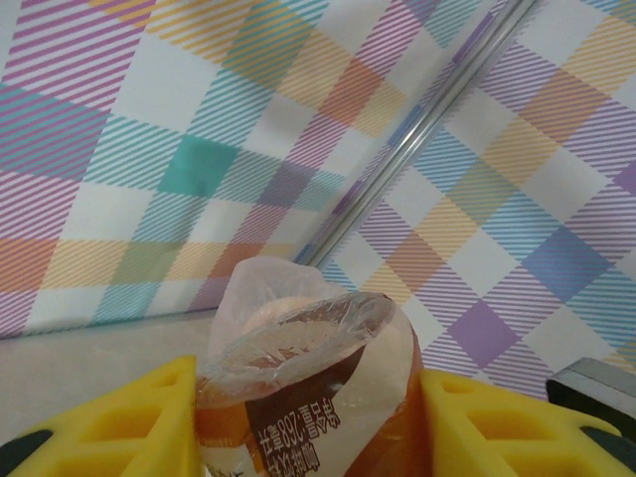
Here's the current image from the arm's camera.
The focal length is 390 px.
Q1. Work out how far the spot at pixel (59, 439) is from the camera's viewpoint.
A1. approx. 6.0 centimetres

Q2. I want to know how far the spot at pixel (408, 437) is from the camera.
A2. approx. 7.7 centimetres

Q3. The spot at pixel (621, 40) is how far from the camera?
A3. approx. 56.4 centimetres

